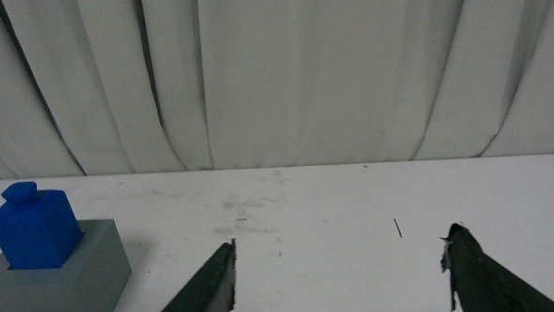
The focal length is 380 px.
### is the blue block @ (36,231) left of the jaws
Yes

### How far ahead along the tool axis is the blue block @ (36,231) from the TCP? Round it. Tell me briefly.
Along the gripper's pointing direction, the blue block @ (36,231) lies ahead of the fingertips by 17cm.

